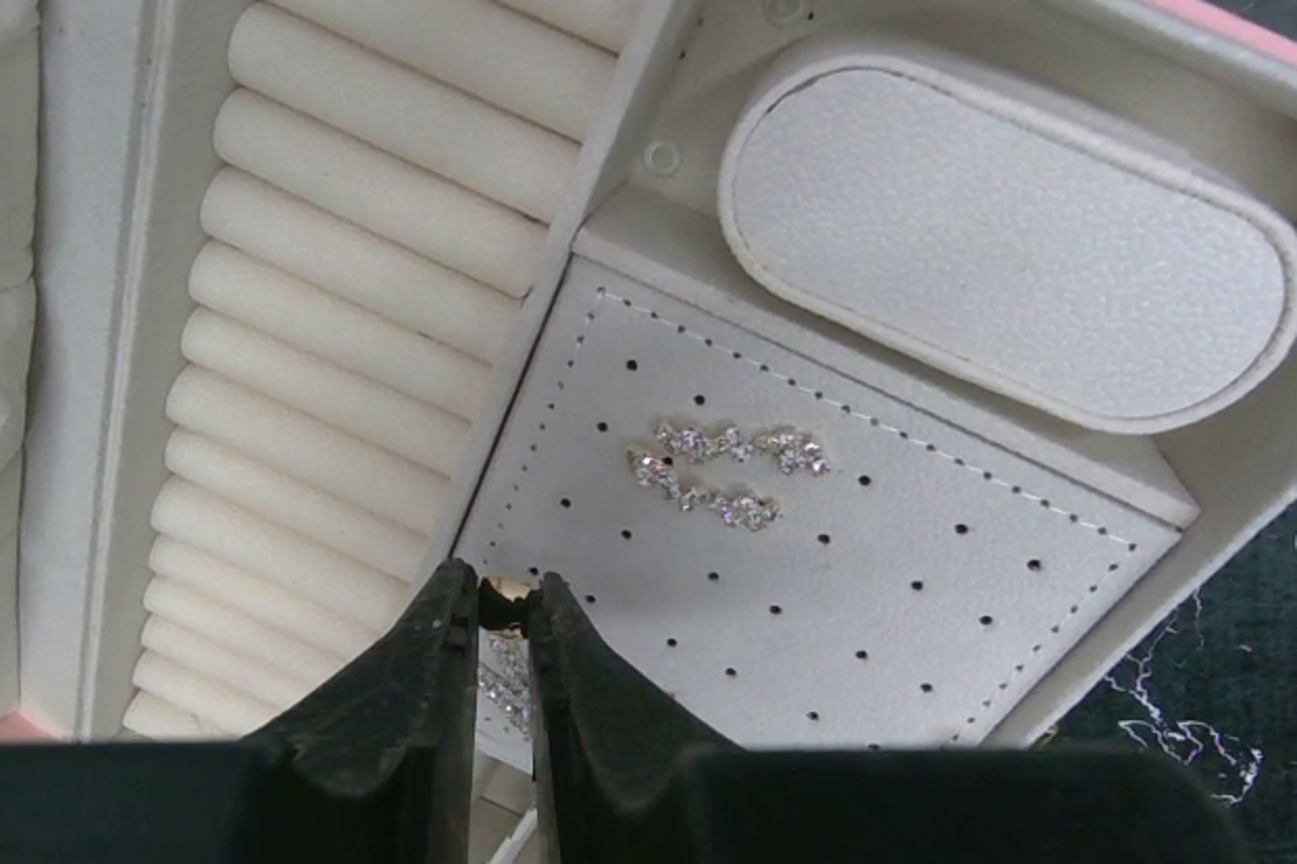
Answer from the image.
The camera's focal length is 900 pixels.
Side to side, the width of the oval cushion is about 3.4 cm.
Measured end to end, the oval cushion is approximately 7.1 cm.
In the comparison between the perforated panel and the oval cushion, the closer to the camera is the oval cushion.
